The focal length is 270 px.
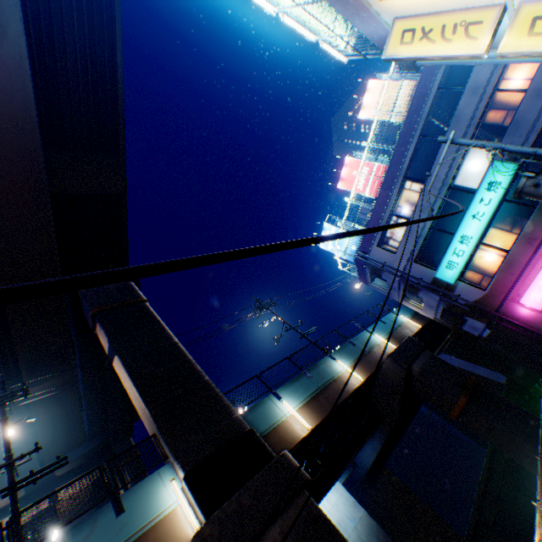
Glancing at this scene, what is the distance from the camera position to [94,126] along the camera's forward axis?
15.5 m

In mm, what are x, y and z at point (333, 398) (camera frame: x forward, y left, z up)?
(14445, -3318, -6794)

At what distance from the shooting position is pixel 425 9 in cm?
670

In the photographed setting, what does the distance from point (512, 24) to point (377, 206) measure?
15.7 m

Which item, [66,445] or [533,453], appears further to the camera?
[66,445]

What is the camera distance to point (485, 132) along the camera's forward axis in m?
16.5

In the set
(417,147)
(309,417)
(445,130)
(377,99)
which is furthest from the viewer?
(377,99)

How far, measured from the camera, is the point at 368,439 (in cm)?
1931

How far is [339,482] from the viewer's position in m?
19.1

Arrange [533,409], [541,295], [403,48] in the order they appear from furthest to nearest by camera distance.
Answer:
[533,409] → [541,295] → [403,48]

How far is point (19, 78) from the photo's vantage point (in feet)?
38.6

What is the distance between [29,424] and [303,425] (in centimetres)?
2153

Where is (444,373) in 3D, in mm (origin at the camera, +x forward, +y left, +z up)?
(16891, -10794, -6413)

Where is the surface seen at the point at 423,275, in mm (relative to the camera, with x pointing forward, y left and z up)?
(19672, -11096, -338)

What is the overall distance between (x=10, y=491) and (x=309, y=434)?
36.7 ft

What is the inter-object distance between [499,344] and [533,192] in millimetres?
15570

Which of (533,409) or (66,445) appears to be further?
(533,409)

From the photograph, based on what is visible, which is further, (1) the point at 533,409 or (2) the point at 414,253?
(1) the point at 533,409

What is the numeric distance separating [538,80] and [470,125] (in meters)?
3.15

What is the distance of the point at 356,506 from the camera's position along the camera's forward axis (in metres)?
17.9

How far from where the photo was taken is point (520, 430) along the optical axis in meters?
14.1

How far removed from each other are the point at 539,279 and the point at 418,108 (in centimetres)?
1285

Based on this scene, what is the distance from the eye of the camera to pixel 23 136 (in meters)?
12.6
